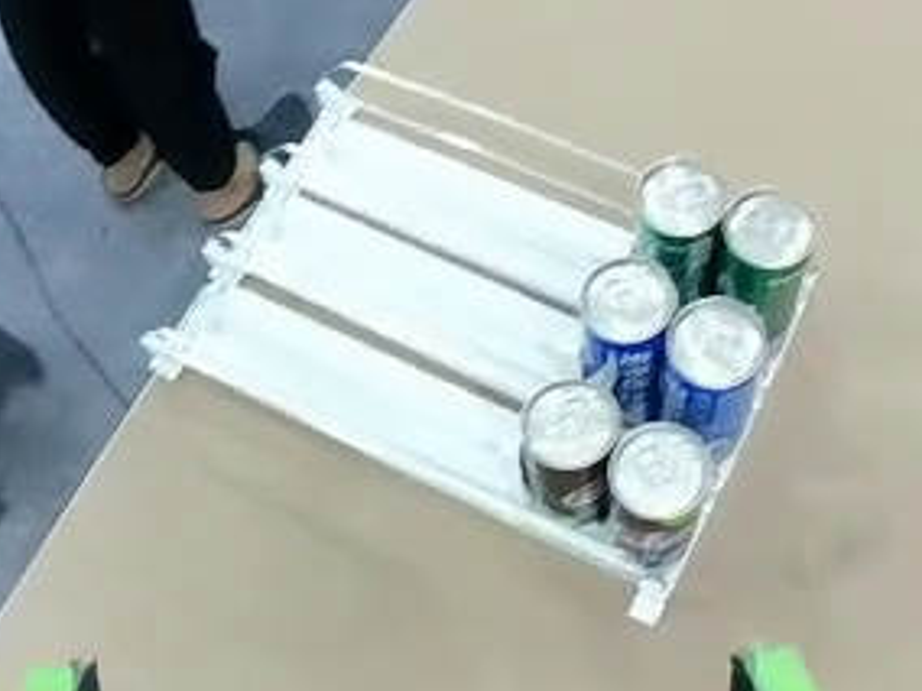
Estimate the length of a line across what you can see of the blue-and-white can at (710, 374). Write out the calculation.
True size: about 5.0 cm
Edges: (668, 364), (759, 387)
Size in pixels = sqrt((759 - 668)^2 + (387 - 364)^2) = 94 px
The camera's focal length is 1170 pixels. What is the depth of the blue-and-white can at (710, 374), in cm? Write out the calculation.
Depth = focal length * true size / size in pixels = 1170 * 5.0 / 94 = 62.2 cm
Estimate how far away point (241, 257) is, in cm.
82.0
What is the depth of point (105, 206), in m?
1.977
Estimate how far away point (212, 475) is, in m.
0.759
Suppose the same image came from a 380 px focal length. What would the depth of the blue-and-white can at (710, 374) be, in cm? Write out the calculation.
Depth = focal length * true size / size in pixels = 380 * 5.0 / 94 = 20.2 cm
